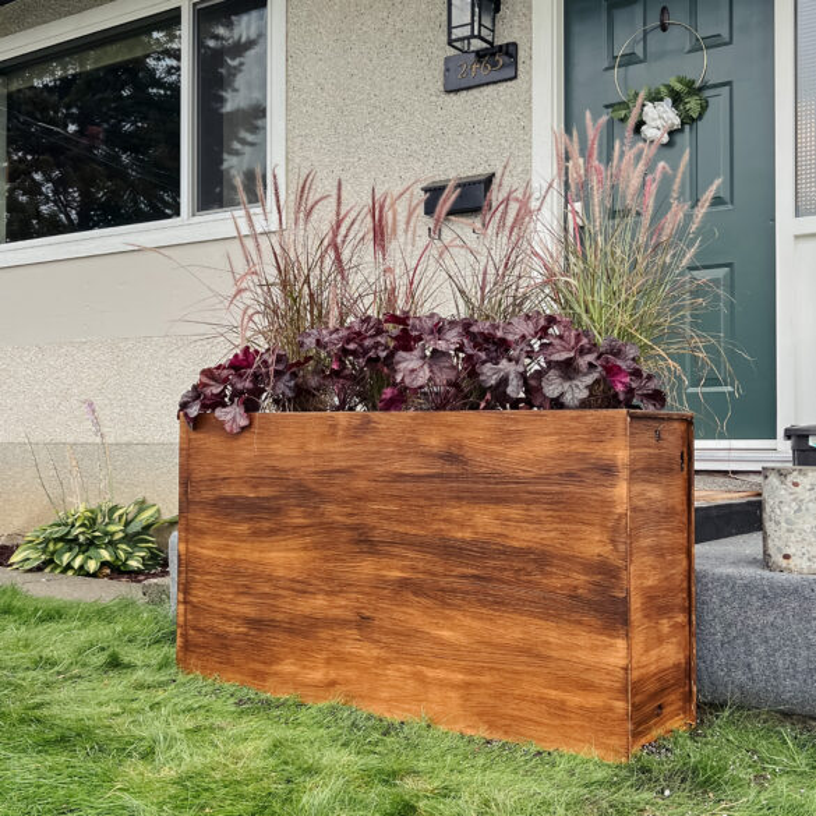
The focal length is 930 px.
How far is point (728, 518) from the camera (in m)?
2.49
